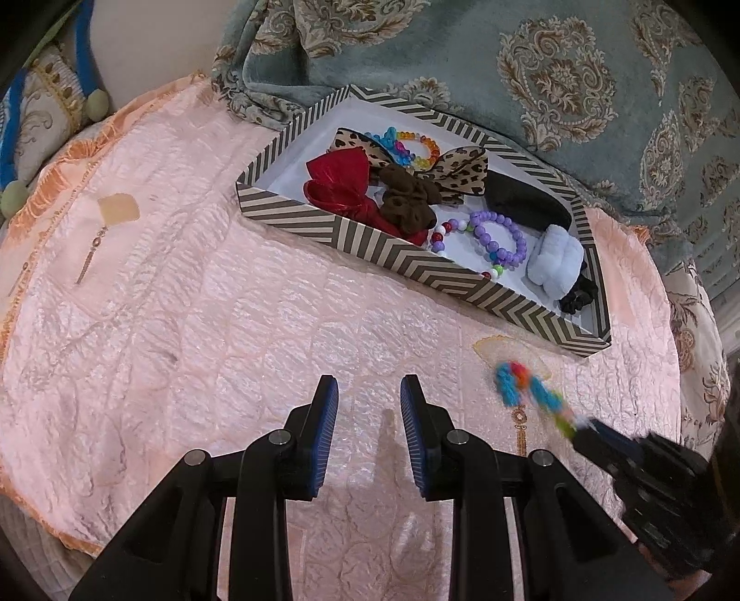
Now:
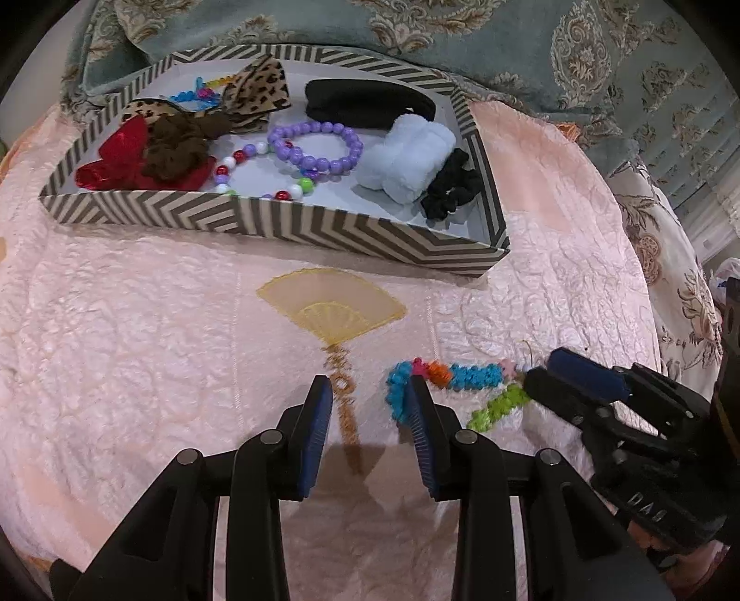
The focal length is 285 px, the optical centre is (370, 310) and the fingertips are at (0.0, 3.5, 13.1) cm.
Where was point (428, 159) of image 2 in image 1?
[575, 272]
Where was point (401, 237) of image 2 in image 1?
[562, 327]
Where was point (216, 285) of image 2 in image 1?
[445, 334]
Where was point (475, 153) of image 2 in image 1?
[592, 264]
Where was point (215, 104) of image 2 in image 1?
[414, 164]
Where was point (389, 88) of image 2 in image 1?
[545, 198]
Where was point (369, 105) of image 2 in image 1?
[528, 207]
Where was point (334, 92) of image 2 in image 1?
[511, 191]
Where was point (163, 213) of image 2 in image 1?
[408, 264]
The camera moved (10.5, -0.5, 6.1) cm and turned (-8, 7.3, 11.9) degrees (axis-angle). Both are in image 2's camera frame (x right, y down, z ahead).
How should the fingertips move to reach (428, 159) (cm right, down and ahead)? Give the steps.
Same point in image 1: (575, 272)
Lens distortion: too large to triangulate
Depth ≈ 15.3 cm
Right of the camera ≈ 3.5 cm
Down from the camera ≈ -9.1 cm
Offset = (right, down, depth) - fingertips = (3.5, -9.1, 15.3) - (0.0, 3.5, 13.1) = (3.5, -12.6, 2.2) cm
Would closing now pinch that exact spot? no
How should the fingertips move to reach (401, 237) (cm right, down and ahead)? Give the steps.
Same point in image 1: (562, 327)
Lens distortion: too large to triangulate
Depth ≈ 13.6 cm
Right of the camera = (x - centre x) * depth / focal length = (401 - 370) * 13.6 / 285 = 1.5 cm
Down from the camera = (y - centre y) * depth / focal length = (237 - 310) * 13.6 / 285 = -3.5 cm
Offset = (right, down, depth) - fingertips = (1.5, -3.5, 13.6) - (0.0, 3.5, 13.1) = (1.5, -7.0, 0.5) cm
Would closing now pinch that exact spot? no
